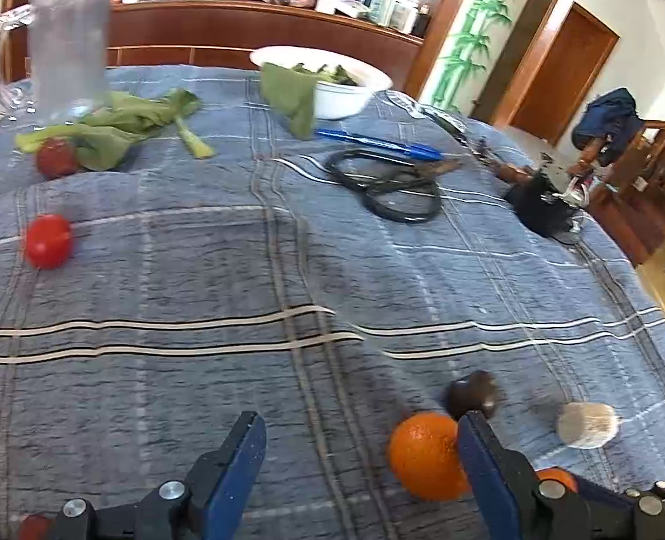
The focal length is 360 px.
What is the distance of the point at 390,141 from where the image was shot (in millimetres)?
331

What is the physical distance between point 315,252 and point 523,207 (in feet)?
0.77

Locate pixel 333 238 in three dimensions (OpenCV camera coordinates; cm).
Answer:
(0.1, -1.8, 20.2)

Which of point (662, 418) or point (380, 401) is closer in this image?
point (380, 401)

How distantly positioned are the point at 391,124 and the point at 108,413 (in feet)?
1.24

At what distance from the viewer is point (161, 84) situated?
1.139ft

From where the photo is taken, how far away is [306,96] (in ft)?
0.98

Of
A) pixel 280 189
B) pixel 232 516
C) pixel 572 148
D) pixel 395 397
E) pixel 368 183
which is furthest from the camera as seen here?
pixel 572 148

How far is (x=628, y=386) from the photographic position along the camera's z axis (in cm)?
19.2

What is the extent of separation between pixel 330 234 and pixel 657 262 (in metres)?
2.15

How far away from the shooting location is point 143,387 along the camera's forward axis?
126 mm

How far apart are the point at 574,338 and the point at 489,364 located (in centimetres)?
9.9

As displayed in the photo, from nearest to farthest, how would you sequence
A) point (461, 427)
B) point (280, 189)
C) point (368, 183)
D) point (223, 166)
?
point (461, 427), point (223, 166), point (280, 189), point (368, 183)

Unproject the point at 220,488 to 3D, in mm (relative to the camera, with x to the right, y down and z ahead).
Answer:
(-27, 50, 70)

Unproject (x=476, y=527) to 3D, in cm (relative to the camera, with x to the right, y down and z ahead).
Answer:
(5.9, 10.6, 11.3)

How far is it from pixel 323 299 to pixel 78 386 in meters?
0.12

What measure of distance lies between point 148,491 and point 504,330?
20.5cm

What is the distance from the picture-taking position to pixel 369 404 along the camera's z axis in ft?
0.47

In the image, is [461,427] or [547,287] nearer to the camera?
[461,427]

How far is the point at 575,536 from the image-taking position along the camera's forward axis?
4.5 centimetres

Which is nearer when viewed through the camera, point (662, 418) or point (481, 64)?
point (662, 418)

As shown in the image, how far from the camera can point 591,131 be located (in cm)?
215.4

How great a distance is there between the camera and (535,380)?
0.18 meters
